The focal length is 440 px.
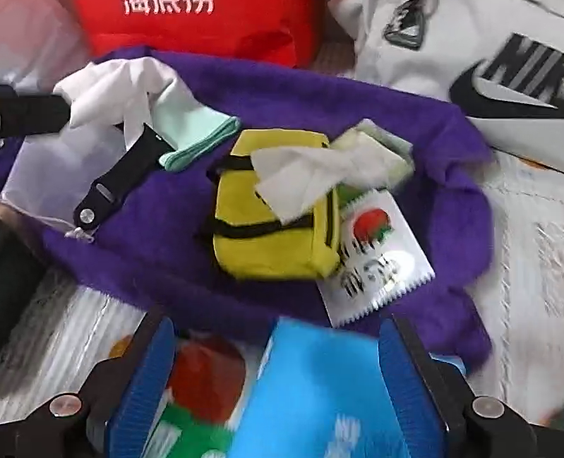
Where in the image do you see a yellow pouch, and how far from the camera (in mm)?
[275,225], 246 mm

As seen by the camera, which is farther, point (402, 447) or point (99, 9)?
point (99, 9)

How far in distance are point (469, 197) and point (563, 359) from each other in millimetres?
120

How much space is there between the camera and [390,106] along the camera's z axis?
0.317 m

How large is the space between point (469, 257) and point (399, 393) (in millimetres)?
150

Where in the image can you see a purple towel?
[291, 97]

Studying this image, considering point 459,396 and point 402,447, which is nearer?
point 459,396

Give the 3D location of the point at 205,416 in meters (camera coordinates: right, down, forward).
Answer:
(-0.041, 0.102, 0.218)

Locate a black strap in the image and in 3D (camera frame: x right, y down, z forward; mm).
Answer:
(120,183), at (-120, -33, 306)

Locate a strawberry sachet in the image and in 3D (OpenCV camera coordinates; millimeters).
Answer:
[374, 260], at (52, 18, 239)

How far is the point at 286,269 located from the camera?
0.740ft

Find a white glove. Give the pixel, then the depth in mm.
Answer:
[113, 91], 295 mm

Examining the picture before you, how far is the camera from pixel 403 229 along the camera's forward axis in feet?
0.779

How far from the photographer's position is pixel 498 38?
0.859 ft

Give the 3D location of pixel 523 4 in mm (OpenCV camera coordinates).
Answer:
(174, -158, 245)

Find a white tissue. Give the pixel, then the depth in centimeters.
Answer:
(303, 169), 23.9 centimeters

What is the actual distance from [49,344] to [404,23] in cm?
34.1

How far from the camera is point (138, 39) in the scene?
37.4cm

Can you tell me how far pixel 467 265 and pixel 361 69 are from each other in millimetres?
201

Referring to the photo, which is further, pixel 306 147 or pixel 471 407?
pixel 306 147

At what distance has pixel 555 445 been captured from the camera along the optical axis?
67 mm

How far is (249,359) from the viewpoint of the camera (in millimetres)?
237

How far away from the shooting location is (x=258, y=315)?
21.4 cm
